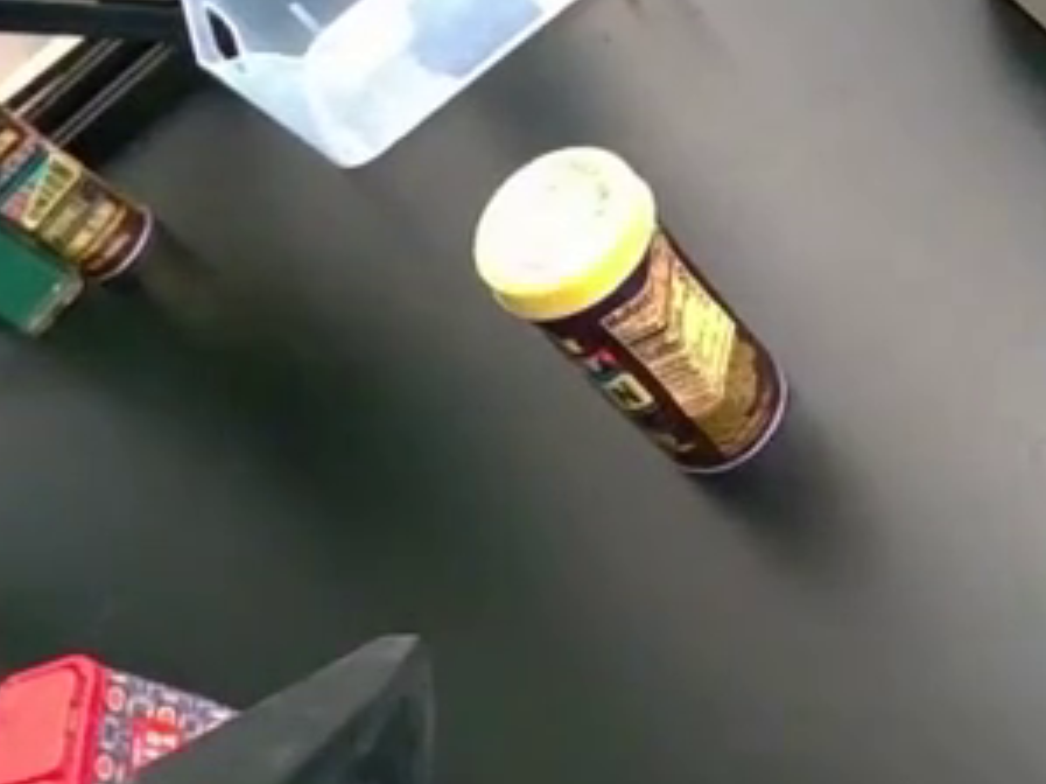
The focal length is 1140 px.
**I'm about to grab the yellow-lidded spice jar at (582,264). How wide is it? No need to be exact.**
Around 4cm

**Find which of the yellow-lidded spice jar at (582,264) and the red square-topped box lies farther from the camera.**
The red square-topped box

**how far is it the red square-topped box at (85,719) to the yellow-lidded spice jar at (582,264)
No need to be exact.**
Around 22cm

